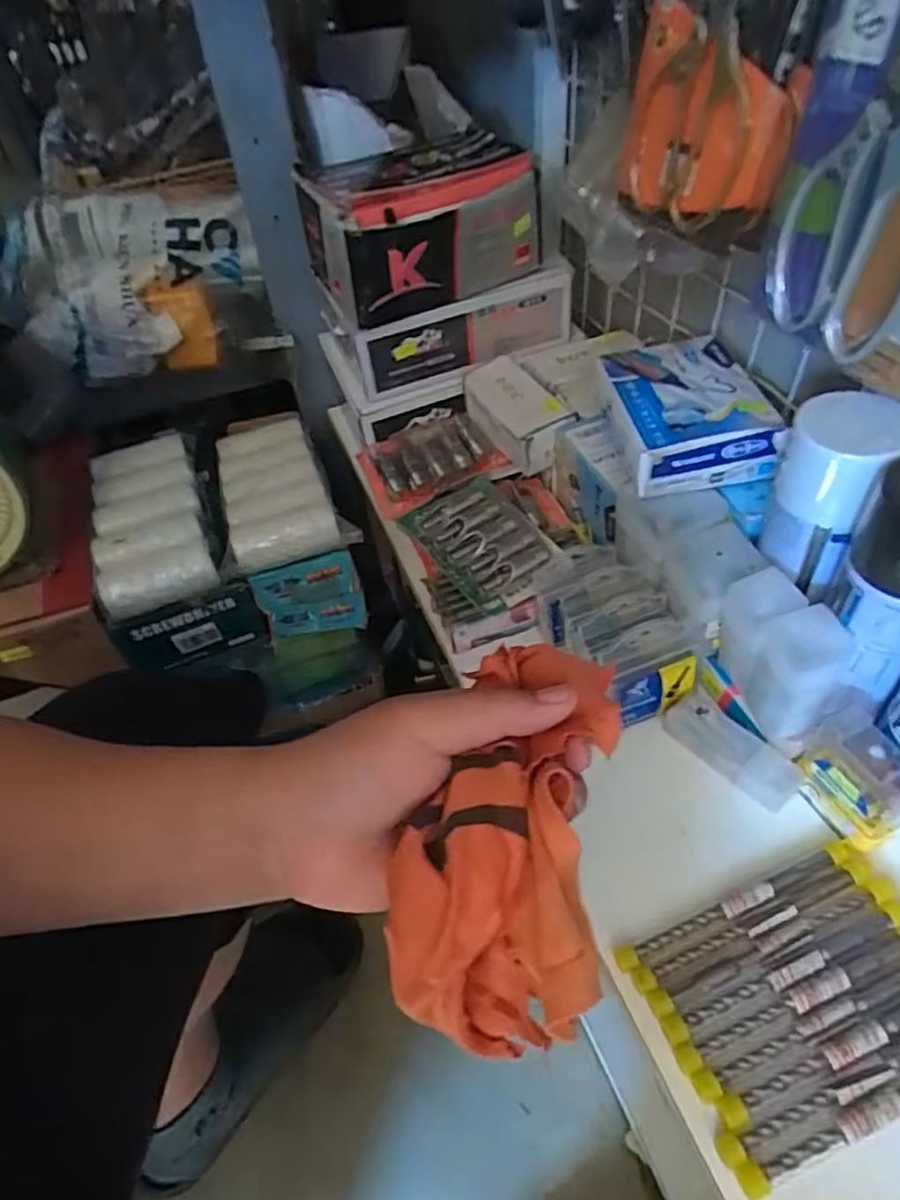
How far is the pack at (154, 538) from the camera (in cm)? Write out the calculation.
Edges: (129, 446), (161, 607)
Real size ≈ 15.0 cm
Apparent size = sqrt((161 - 129)^2 + (607 - 446)^2) = 164 px
Focal length ≈ 670 px
Distance = focal length * real size / apparent size = 670 * 15.0 / 164 = 61.3 cm
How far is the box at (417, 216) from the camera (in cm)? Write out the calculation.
Edges: (308, 253), (539, 200)
Real size ≈ 21.8 cm
Apparent size = sqrt((539 - 308)^2 + (253 - 200)^2) = 237 px
Distance = focal length * real size / apparent size = 670 * 21.8 / 237 = 61.6 cm
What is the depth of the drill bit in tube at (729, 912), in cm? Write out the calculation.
Edges: (626, 973), (864, 857)
Real size ≈ 16.0 cm
Apparent size = sqrt((864 - 626)^2 + (973 - 857)^2) = 265 px
Distance = focal length * real size / apparent size = 670 * 16.0 / 265 = 40.5 cm
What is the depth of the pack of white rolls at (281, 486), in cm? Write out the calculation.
Edges: (256, 420), (298, 561)
Real size ≈ 14.2 cm
Apparent size = sqrt((298 - 256)^2 + (561 - 420)^2) = 147 px
Distance = focal length * real size / apparent size = 670 * 14.2 / 147 = 64.7 cm
